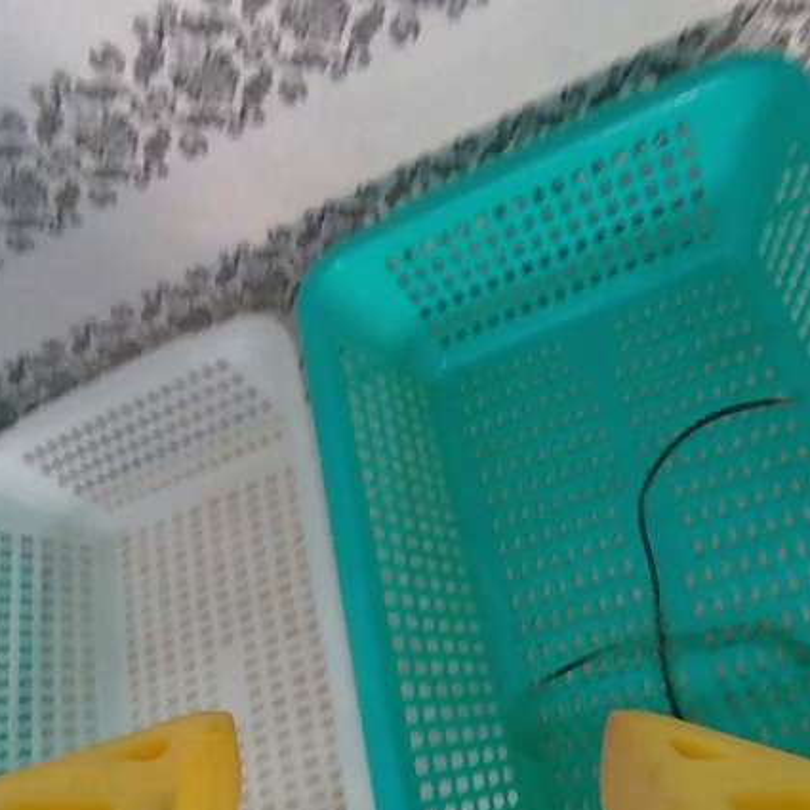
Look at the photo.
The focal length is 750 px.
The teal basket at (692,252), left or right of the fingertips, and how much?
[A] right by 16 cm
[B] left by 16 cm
A
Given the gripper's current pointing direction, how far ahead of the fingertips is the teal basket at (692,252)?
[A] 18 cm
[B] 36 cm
B
